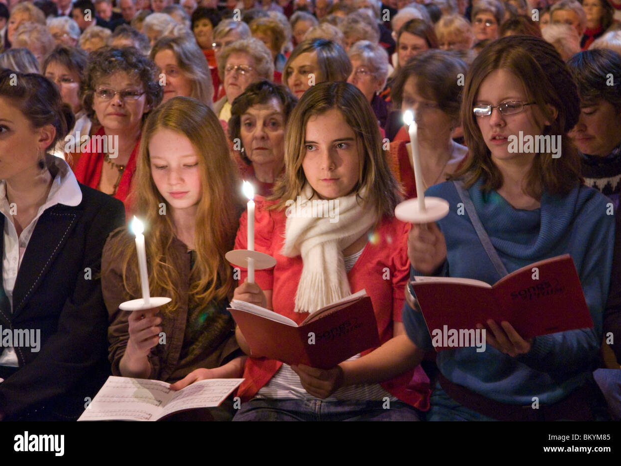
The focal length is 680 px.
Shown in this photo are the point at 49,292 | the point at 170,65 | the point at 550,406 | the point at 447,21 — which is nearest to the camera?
the point at 550,406

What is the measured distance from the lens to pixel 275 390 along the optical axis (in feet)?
7.41

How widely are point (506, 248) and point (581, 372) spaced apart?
1.45 feet

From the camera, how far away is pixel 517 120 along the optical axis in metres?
2.14

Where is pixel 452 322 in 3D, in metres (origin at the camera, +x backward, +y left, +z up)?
(-1.91, -0.40, -0.25)

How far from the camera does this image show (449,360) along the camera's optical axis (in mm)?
2194

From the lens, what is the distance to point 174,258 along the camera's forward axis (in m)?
2.44

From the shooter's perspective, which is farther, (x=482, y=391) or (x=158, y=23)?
(x=158, y=23)

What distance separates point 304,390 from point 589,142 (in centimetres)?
149

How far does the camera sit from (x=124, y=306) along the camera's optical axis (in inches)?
72.2

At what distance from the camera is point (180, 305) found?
2.39 metres

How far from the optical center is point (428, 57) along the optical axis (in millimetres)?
3012

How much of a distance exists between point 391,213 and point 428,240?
417 mm

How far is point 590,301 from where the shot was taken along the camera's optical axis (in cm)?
207

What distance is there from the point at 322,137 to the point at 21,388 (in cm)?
135

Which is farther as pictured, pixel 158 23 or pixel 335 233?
pixel 158 23

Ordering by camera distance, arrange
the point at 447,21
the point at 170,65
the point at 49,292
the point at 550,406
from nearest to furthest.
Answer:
the point at 550,406
the point at 49,292
the point at 170,65
the point at 447,21

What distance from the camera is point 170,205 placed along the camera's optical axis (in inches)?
100

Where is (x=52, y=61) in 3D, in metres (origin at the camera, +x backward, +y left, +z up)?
(-4.21, 1.59, 1.05)

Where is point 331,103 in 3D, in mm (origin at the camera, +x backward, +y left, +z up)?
(-2371, -73, 449)

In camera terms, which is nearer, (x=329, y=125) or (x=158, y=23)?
(x=329, y=125)

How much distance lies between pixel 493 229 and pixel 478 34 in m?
3.79

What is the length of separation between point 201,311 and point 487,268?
0.99m
